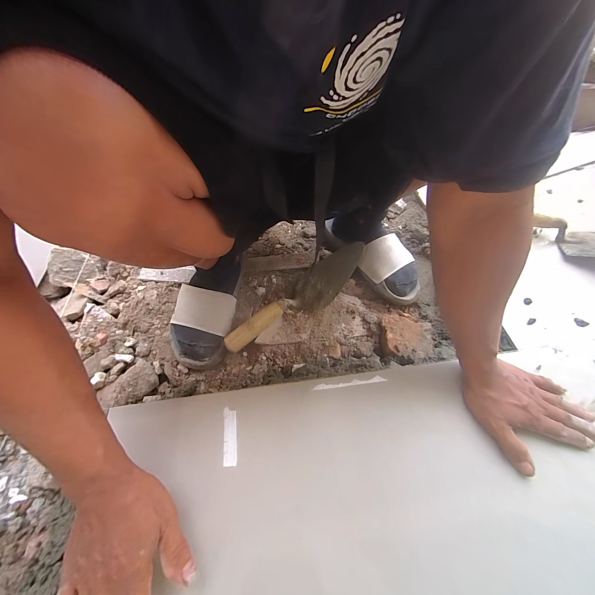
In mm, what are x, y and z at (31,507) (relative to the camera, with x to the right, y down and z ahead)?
(-336, 265, 324)

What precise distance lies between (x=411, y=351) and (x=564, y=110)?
1.060ft

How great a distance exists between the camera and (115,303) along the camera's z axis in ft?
1.620

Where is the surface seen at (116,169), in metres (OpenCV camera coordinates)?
(-0.100, -0.071, 0.142)

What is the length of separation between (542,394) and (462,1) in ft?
1.369

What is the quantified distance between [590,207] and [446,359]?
84.7cm

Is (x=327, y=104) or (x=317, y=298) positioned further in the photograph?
(x=317, y=298)

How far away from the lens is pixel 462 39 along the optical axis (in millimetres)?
160

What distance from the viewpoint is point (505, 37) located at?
0.145 metres

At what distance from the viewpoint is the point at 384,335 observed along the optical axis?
0.440m

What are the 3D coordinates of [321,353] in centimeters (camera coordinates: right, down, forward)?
(4.1, 9.5, 43.4)

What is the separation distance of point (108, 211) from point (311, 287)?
0.361 meters

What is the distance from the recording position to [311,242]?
0.591 meters

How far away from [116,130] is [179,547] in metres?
0.343

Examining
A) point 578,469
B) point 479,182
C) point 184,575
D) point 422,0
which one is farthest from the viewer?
point 578,469

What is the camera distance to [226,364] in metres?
0.448

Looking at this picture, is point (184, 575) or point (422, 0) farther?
point (184, 575)

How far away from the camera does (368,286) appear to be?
0.510m

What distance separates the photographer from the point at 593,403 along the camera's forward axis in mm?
351

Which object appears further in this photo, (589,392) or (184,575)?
(589,392)

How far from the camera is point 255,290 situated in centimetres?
52.4

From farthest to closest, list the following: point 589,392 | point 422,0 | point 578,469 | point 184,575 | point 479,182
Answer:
point 589,392, point 578,469, point 184,575, point 479,182, point 422,0
